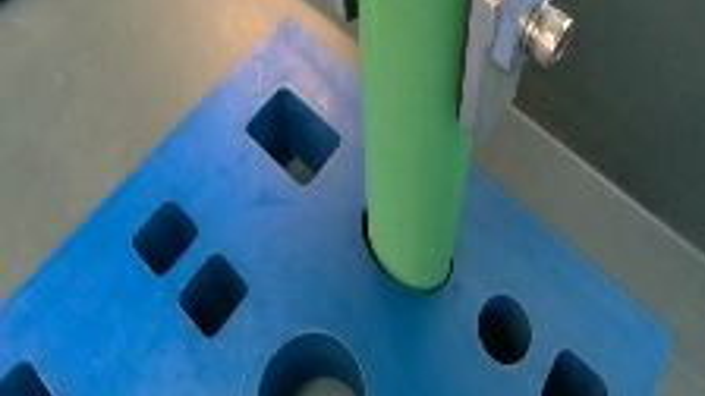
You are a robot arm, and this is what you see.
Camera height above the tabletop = 25 centimeters
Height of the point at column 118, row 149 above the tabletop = 0 centimeters
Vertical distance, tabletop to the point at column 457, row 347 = 5 centimeters
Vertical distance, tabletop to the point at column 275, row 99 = 5 centimeters
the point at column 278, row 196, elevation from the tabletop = 5 centimeters
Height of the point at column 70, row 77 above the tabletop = 0 centimeters
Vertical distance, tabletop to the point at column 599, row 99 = 3 centimeters
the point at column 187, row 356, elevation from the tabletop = 5 centimeters
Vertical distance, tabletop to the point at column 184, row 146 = 5 centimeters
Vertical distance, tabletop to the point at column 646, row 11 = 8 centimeters
